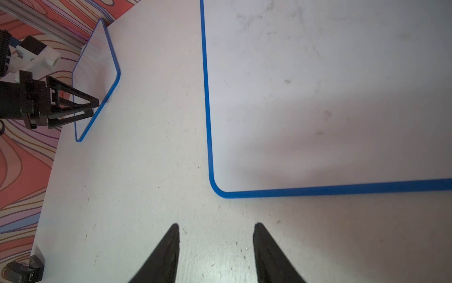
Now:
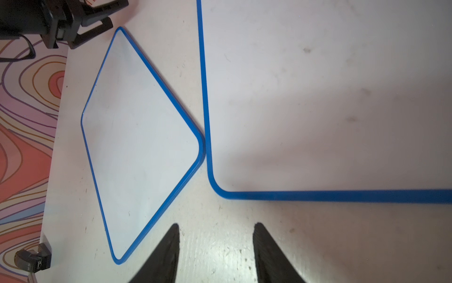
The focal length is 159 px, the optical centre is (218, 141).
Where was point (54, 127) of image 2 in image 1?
[57, 138]
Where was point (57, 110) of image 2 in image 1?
hidden
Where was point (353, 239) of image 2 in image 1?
[324, 225]
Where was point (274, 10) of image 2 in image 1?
[264, 48]
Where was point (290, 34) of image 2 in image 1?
[275, 67]
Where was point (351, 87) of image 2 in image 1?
[320, 109]
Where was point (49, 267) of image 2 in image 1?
[40, 279]
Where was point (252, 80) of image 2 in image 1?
[246, 101]
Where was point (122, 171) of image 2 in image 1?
[128, 178]
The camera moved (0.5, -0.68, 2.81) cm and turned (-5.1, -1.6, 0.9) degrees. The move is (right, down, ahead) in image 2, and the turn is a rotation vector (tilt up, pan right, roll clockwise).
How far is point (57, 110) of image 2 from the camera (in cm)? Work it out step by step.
Match in image 1: hidden, so can't triangulate
Estimated depth ≈ 52.4 cm
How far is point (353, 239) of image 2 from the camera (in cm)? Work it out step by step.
Match in image 1: (324, 225)
Lens distortion: small, but non-square pixels can throw off triangulation
Estimated depth ≈ 9.1 cm
